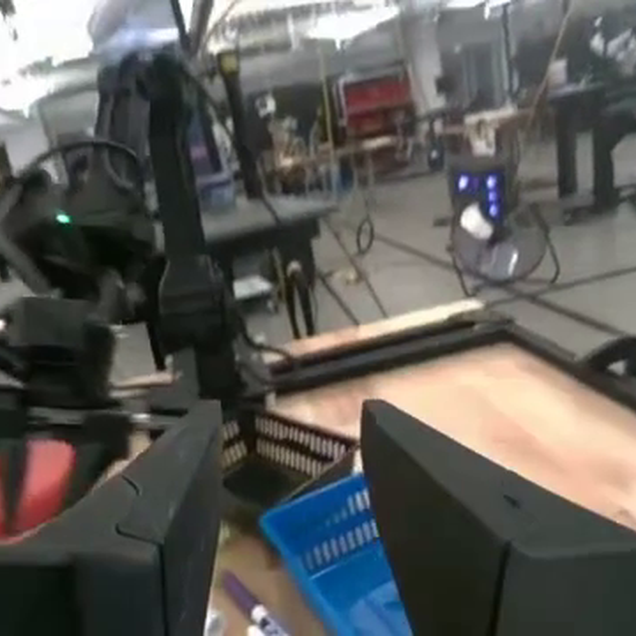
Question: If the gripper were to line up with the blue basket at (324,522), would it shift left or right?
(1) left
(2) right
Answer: 2

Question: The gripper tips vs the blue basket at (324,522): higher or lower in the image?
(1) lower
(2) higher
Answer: 2

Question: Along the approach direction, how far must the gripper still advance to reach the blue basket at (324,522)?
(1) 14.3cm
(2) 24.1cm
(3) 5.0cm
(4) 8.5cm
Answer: 2

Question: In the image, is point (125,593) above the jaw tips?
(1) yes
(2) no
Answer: 2

